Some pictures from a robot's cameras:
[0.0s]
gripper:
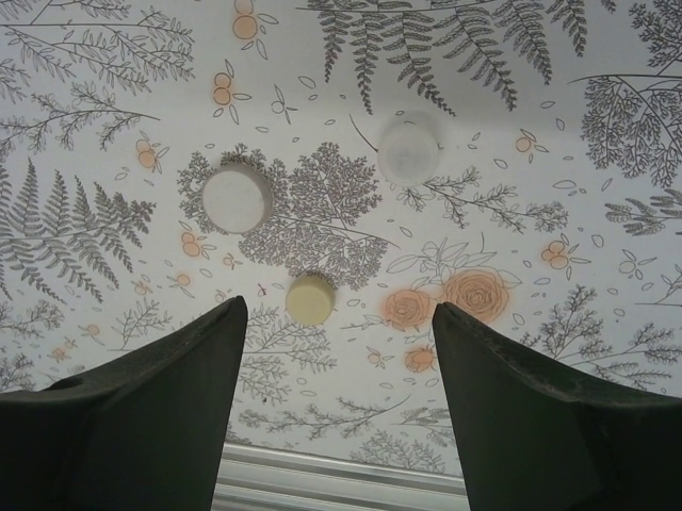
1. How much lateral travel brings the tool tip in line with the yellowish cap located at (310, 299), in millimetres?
Left by 18 millimetres
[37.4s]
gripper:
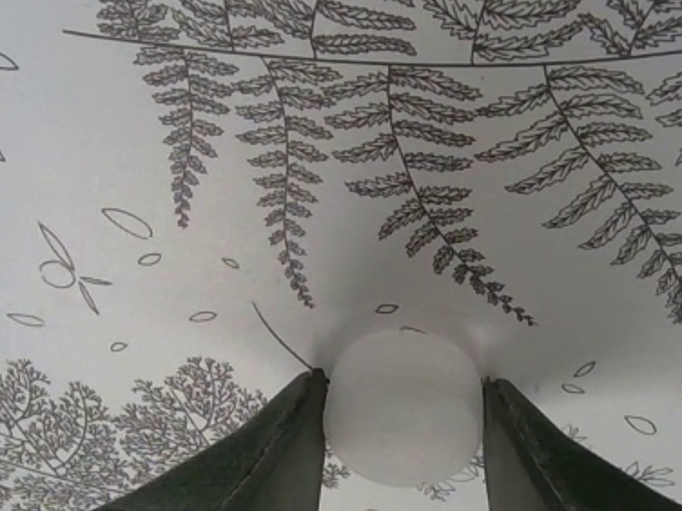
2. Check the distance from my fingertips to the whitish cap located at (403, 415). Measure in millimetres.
Roughly 10 millimetres
